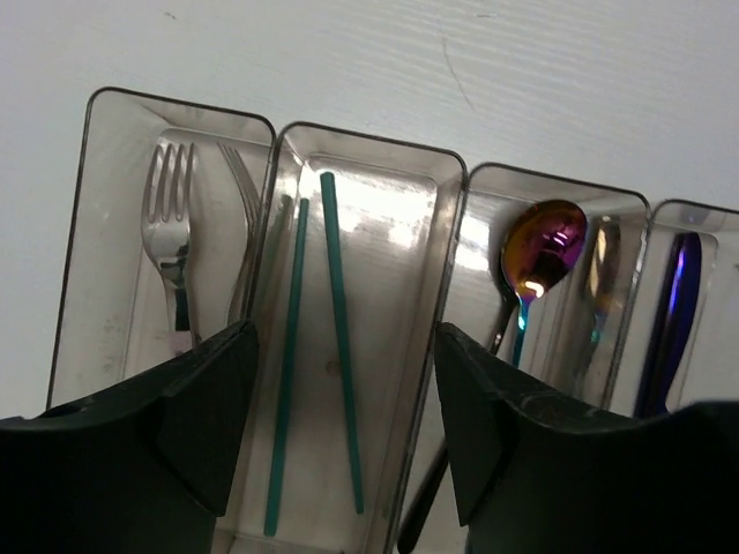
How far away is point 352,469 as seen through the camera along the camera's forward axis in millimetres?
257

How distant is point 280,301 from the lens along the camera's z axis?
0.815 feet

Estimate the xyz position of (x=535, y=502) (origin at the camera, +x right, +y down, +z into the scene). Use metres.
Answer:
(0.025, 0.032, 0.064)

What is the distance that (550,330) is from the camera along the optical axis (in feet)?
0.819

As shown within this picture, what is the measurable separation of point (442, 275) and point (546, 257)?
0.052 meters

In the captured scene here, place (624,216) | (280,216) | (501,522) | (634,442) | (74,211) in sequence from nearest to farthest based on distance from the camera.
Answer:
(634,442) → (501,522) → (74,211) → (624,216) → (280,216)

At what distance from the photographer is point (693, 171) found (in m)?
0.241

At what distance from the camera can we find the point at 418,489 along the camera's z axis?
0.257 metres

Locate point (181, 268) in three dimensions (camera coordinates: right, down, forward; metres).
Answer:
(-0.092, -0.007, 0.233)

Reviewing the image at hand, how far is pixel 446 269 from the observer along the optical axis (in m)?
0.234

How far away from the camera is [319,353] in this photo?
0.252 metres

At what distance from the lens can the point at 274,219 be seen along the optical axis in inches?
9.57

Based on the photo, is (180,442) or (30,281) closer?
(180,442)

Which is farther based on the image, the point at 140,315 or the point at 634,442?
the point at 140,315

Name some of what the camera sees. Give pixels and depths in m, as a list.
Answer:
- blue knife [674,312]: 0.245 m
- pink-bowled spoon [543,248]: 0.215 m

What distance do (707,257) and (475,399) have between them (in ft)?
0.740

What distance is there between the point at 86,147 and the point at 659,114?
279mm

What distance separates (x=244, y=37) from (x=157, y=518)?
23.4 centimetres
